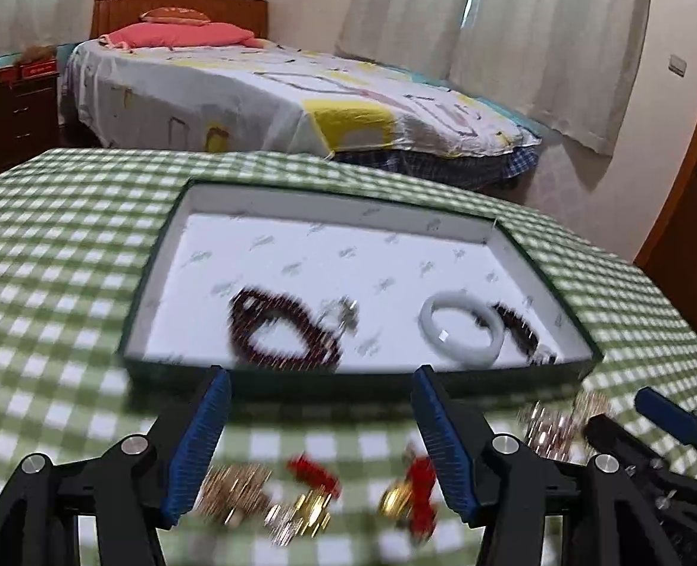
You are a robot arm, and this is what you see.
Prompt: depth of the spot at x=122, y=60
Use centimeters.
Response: The camera is 95.2 cm from the spot at x=122, y=60.

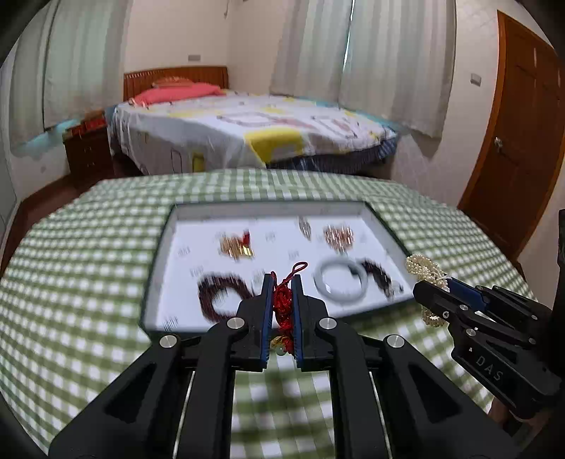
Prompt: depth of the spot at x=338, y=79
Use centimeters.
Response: The camera is 150.4 cm from the spot at x=338, y=79.

